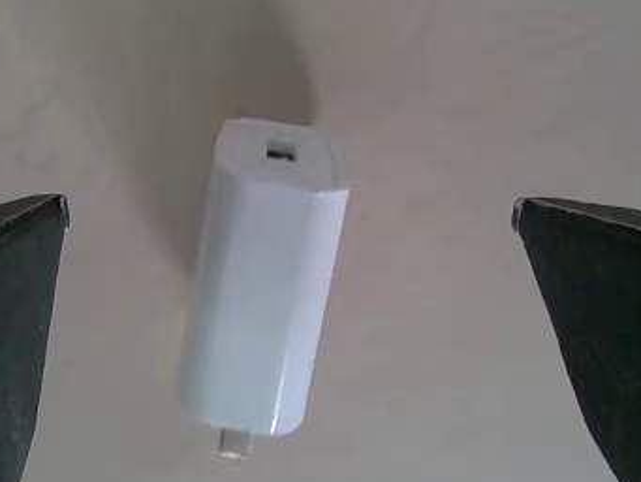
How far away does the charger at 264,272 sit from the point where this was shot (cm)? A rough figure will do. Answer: 12 cm
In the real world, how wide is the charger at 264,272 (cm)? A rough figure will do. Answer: 2 cm
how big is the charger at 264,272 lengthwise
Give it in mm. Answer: 65 mm
